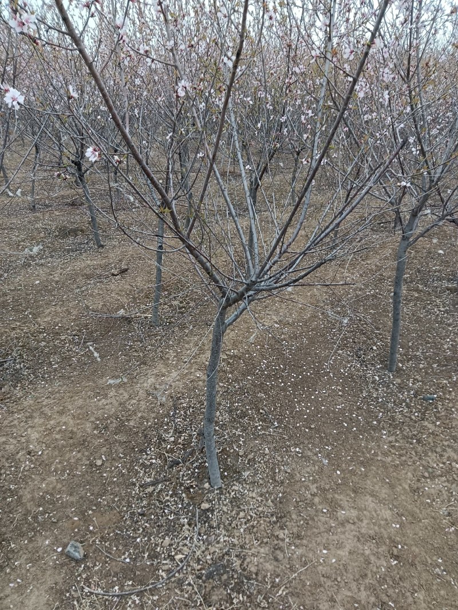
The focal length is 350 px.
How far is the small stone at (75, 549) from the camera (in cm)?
292.0
